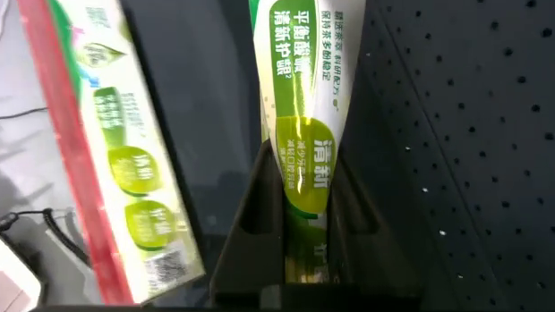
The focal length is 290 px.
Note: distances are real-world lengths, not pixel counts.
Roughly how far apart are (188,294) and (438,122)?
0.289 m

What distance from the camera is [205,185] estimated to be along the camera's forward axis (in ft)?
0.773

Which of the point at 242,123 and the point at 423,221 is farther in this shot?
the point at 423,221

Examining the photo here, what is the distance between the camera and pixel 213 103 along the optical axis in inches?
10.34

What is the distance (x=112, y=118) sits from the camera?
0.166m

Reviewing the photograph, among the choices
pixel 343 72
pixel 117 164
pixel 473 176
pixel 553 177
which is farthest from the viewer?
pixel 473 176

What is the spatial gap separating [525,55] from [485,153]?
90 millimetres

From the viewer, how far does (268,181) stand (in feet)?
0.318

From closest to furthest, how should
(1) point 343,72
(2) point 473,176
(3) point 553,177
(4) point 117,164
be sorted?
(1) point 343,72 → (4) point 117,164 → (3) point 553,177 → (2) point 473,176

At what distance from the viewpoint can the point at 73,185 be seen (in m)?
0.209

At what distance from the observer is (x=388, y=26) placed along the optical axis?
1.093 ft

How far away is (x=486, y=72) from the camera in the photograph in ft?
0.878

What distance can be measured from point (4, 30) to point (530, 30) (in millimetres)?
434

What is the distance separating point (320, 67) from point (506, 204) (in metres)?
0.297

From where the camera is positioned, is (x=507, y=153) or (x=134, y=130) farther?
(x=507, y=153)

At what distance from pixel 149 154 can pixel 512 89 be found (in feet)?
0.968

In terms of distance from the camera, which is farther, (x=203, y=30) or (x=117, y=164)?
(x=203, y=30)

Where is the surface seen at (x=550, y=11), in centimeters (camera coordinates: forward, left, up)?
(22.6, -20.7, 11.1)

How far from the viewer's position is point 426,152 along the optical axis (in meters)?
0.325

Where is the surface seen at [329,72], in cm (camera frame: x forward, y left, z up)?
(7.7, -1.4, 2.2)

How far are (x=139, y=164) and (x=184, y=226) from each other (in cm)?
4.5

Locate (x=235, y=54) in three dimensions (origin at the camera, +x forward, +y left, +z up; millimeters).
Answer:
(293, 42, 102)

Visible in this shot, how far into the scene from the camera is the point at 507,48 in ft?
0.824
